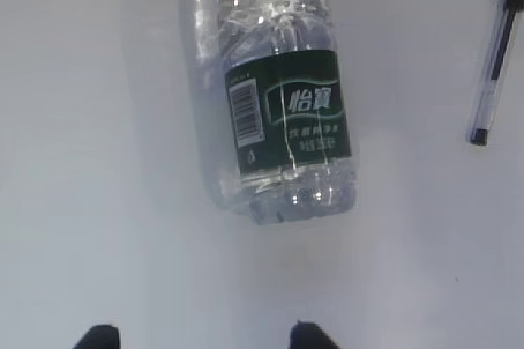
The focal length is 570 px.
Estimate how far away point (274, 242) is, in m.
0.33
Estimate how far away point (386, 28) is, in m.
0.34
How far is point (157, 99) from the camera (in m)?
0.33
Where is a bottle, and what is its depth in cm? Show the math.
Position in the image: (277, 41)
Edge pixels: (228, 93), (339, 80)
Span in pixels = √((339 − 228)² + (93 − 80)²) = 112 px
Physical span ≈ 5.6 cm
Distance from the camera = focal length × physical span ÷ span in pixels = 570 × 5.6 ÷ 112 = 28.5 cm
